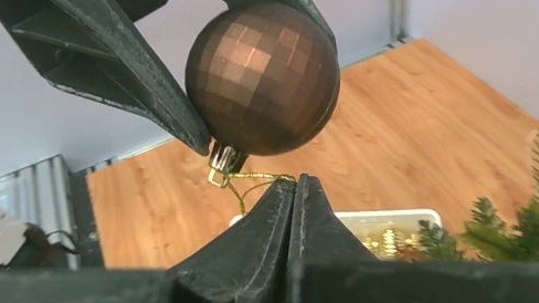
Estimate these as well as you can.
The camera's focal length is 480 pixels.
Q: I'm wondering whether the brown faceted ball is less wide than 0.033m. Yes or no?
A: no
